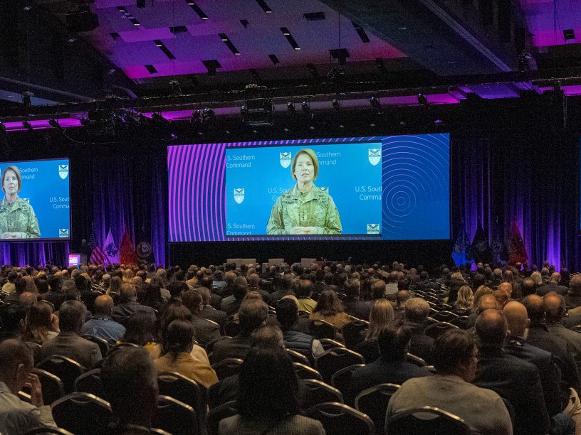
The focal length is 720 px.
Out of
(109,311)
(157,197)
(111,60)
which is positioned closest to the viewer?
(109,311)

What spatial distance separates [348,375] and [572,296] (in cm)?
520

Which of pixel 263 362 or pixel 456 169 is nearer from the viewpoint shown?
pixel 263 362

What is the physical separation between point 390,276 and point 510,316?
696 centimetres

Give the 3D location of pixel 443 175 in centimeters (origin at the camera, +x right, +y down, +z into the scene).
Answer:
(403, -112, 1909)

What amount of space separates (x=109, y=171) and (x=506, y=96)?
12360 mm

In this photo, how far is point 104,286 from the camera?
11.6m

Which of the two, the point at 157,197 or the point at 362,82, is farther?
the point at 157,197

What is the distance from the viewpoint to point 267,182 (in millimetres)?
20094

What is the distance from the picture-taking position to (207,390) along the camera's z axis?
4.17m

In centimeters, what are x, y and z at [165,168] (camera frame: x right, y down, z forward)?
(-385, -150, 2214)

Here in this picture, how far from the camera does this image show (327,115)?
19.9 metres

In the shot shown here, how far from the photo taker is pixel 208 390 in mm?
3963

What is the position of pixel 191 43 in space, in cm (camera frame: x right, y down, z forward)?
(-240, -424, 1749)

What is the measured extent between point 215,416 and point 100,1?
1370cm

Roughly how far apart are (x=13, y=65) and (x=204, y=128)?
7501 mm

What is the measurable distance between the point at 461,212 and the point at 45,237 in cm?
1271

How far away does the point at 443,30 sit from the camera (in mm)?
10833

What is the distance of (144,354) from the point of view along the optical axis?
239 cm

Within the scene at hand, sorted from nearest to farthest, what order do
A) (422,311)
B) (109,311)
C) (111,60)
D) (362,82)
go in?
(422,311)
(109,311)
(362,82)
(111,60)

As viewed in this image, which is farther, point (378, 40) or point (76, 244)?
point (76, 244)

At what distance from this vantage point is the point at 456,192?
19.4 meters

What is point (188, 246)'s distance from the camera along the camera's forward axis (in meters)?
21.8
